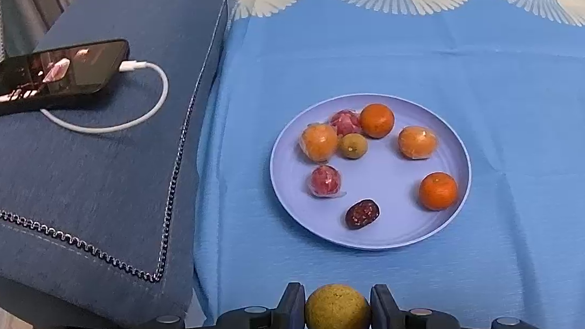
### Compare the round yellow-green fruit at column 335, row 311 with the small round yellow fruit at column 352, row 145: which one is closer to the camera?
the round yellow-green fruit

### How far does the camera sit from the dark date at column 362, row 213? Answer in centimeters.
36.5 centimeters

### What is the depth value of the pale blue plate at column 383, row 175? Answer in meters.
0.408 meters

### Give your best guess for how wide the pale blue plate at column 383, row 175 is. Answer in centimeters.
19.9 centimeters

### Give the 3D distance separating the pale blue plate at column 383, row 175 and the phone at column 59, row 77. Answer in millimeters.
322 millimeters

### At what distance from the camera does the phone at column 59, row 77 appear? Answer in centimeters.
26.5 centimeters

